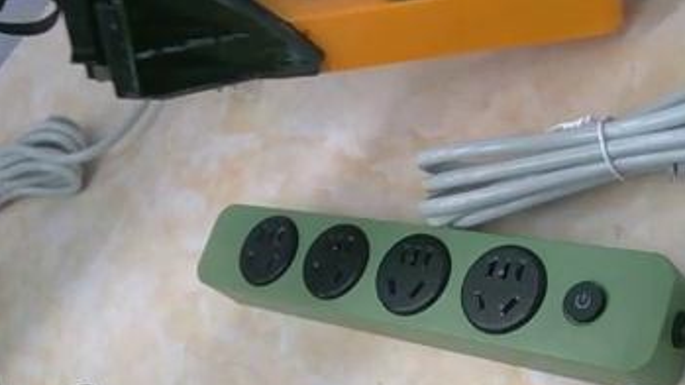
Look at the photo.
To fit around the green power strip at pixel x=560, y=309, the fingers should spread 49 mm.
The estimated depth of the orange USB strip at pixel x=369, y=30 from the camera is 354 mm.
